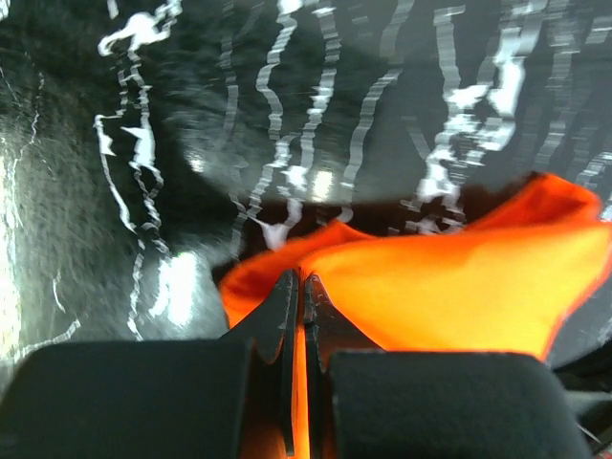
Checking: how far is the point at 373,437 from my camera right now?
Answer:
Looks like 3.0cm.
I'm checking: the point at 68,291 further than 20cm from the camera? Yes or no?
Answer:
No
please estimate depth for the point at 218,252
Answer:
Depth: 16.7cm.
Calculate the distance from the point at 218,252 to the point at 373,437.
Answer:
I get 14.4cm.
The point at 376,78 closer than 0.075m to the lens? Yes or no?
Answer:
No
